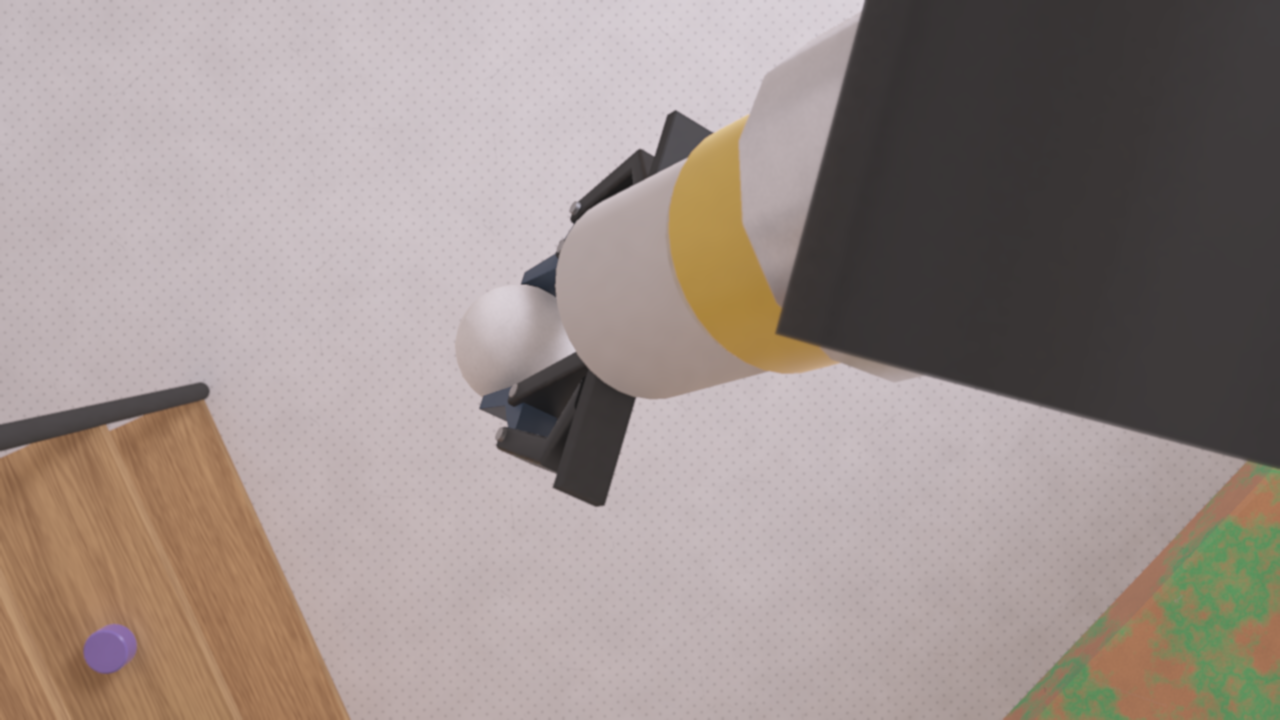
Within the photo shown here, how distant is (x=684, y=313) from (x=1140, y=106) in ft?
0.497

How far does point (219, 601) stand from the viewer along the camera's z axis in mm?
1384

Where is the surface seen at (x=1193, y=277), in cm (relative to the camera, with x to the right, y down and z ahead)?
(8.6, -1.3, 21.7)

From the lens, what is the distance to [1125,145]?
0.711 feet

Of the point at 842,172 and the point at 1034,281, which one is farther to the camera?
the point at 842,172

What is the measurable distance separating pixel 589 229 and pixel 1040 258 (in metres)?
0.185

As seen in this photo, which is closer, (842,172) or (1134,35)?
(1134,35)

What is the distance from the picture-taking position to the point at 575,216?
46.4cm

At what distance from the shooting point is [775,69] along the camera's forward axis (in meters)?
0.310

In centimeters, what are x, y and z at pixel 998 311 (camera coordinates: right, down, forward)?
(5.7, -0.8, 22.3)

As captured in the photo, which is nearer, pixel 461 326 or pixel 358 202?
pixel 461 326

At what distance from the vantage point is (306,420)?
1.390m

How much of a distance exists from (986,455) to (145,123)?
0.897 meters

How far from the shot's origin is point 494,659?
140.2 cm

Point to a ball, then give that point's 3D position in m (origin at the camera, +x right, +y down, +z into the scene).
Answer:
(509, 337), at (-0.043, -0.007, 0.459)

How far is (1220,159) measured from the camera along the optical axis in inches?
8.49

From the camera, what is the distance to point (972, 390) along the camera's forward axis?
138.7 cm

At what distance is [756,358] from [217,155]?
1143mm
